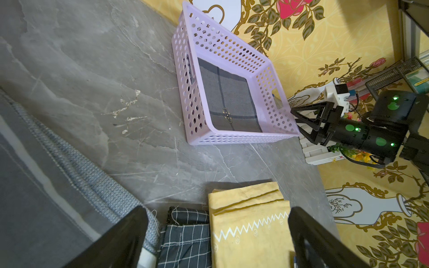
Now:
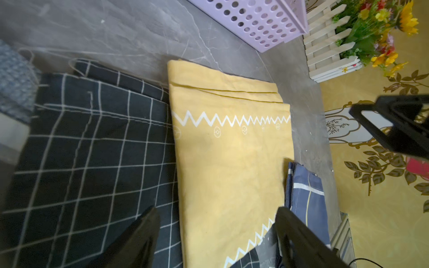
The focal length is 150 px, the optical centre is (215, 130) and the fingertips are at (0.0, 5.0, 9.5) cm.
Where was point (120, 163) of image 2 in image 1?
out of view
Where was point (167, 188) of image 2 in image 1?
out of view
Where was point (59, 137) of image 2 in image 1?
[168, 262]
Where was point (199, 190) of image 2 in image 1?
out of view
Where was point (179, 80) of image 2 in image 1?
[215, 206]
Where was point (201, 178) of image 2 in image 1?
out of view
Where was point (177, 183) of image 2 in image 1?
out of view
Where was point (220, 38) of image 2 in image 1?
[236, 158]
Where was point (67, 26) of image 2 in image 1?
[163, 183]
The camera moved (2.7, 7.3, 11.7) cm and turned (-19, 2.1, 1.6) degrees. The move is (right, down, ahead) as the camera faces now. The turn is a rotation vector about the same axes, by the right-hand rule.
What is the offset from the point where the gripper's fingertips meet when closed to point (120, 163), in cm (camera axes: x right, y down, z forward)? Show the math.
In image 1: out of view, so can't triangulate
Depth by eye ≈ 10.2 cm
Right of the camera = (x - centre x) · depth / focal length = (120 - 215) · 10.2 / 150 = -6.5 cm
Down from the camera = (y - centre y) · depth / focal length = (163 - 130) · 10.2 / 150 = 2.2 cm
Offset = (right, down, depth) - fingertips = (-6.5, 2.2, 10.2) - (0.0, 5.0, 9.5) = (-6.5, -2.8, 0.7) cm
Between the fingers? no
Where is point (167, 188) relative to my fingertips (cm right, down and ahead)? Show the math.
In image 1: out of view, so can't triangulate
Depth by eye ≈ 13.2 cm
Right of the camera ≈ -4.3 cm
Down from the camera ≈ 4.9 cm
Offset = (right, down, depth) - fingertips = (-4.3, 4.9, 13.2) - (0.0, 5.0, 9.5) = (-4.3, -0.1, 3.7) cm
Between the fingers? no
